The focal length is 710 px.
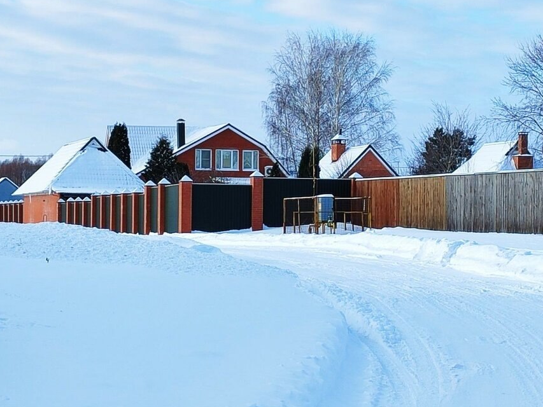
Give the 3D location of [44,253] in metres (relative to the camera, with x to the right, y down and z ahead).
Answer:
(-3.79, 0.83, 11.92)

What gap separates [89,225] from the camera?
3558cm

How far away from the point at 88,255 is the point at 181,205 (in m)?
16.6

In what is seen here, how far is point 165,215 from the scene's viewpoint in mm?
29918

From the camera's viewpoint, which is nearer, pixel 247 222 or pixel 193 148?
pixel 247 222

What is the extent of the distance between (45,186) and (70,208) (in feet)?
11.9

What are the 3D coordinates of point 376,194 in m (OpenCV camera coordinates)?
(4.32, -0.38, 28.97)

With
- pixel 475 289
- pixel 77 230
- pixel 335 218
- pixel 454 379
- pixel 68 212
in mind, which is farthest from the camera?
pixel 68 212

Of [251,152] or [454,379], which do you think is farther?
[251,152]

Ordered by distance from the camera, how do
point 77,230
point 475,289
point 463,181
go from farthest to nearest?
point 463,181 > point 77,230 > point 475,289

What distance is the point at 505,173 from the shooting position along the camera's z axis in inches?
874

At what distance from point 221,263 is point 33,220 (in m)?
33.6

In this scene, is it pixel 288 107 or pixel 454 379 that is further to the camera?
pixel 288 107

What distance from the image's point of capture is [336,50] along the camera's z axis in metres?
44.5

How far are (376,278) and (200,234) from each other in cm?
1546

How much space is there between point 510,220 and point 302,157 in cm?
2173

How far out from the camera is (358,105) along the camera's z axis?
44996 mm

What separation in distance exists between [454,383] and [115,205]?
95.1ft

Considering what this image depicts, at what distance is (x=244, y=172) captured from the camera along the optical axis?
5058 centimetres

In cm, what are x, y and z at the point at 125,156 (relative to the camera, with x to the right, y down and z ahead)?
(-1086, -352, 5271)

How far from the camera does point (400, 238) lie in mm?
19563

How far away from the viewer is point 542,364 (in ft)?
22.8

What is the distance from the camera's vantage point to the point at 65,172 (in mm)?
40341
